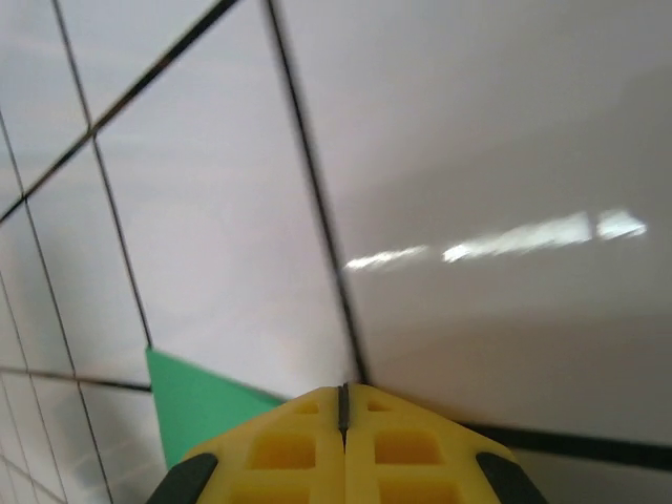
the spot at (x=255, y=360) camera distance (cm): 11.5
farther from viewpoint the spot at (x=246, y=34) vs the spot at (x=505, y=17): spot at (x=246, y=34)
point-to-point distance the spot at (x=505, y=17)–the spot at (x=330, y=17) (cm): 3.4
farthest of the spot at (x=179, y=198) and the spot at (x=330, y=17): spot at (x=179, y=198)
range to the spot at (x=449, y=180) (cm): 7.1
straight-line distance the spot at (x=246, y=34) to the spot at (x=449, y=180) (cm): 5.9
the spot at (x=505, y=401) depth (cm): 7.2
